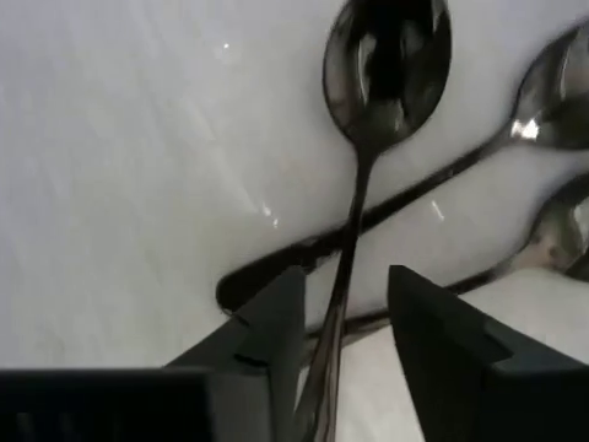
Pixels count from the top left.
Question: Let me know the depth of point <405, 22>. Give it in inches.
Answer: approx. 4.3 in

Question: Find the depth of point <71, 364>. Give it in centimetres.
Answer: approx. 15.1 cm

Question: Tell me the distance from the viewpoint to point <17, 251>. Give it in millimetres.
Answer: approx. 151 mm

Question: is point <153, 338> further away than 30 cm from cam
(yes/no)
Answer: no

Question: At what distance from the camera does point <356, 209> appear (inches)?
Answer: approx. 5.2 in

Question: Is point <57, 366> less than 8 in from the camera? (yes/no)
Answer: yes

